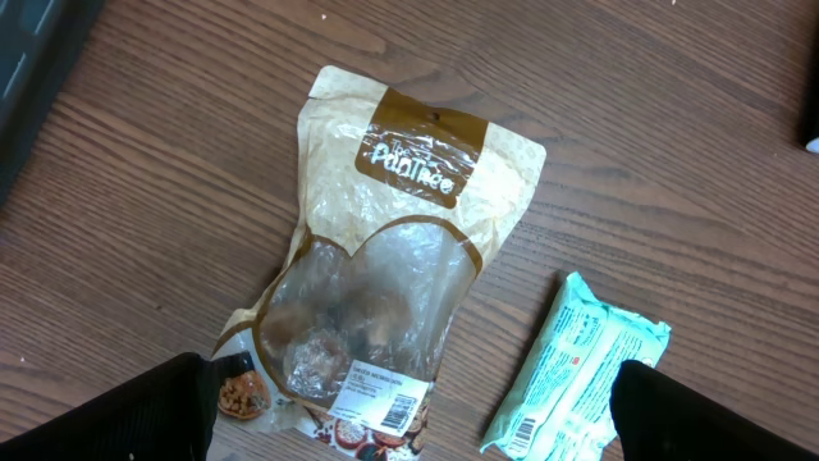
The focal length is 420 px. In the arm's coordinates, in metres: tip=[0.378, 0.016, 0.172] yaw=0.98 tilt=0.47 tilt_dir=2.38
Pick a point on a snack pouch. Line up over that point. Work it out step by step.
Snack pouch: pixel (419, 177)
Where the gripper would land: (387, 291)
Gap right in the picture ≈ 0.019 m
Gap up in the picture ≈ 0.068 m
Picture right, in the arm's axes = (cos(yaw), sin(yaw)) = (cos(0.98), sin(0.98)) = (0.557, 0.830)
Picture up, in the arm's axes = (-sin(yaw), cos(yaw)) = (-0.830, 0.557)
Move = gap right × picture right + gap up × picture up = 0.019 × (0.557, 0.830) + 0.068 × (-0.830, 0.557) = (-0.046, 0.054) m
Target = tip + move = (0.378, 0.016) + (-0.046, 0.054) = (0.332, 0.070) m
Distance to move = √((-0.046)² + 0.054²) = 0.071 m
Lined up before moving (within 0.02 m)? 0.071 ≥ 0.02, so no
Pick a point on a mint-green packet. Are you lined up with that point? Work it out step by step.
Mint-green packet: pixel (553, 424)
Where the gripper would land: (387, 291)
Gap right in the picture ≈ 0.107 m
Gap up in the picture ≈ -0.086 m
Picture right, in the arm's axes = (cos(yaw), sin(yaw)) = (cos(0.98), sin(0.98)) = (0.557, 0.830)
Picture up, in the arm's axes = (-sin(yaw), cos(yaw)) = (-0.830, 0.557)
Move = gap right × picture right + gap up × picture up = 0.107 × (0.557, 0.830) + (-0.086) × (-0.830, 0.557) = (0.131, 0.041) m
Target = tip + move = (0.378, 0.016) + (0.131, 0.041) = (0.509, 0.057) m
Distance to move = √(0.131² + 0.041²) = 0.137 m
Lined up (within 0.02 m)? 0.137 ≥ 0.02, so no
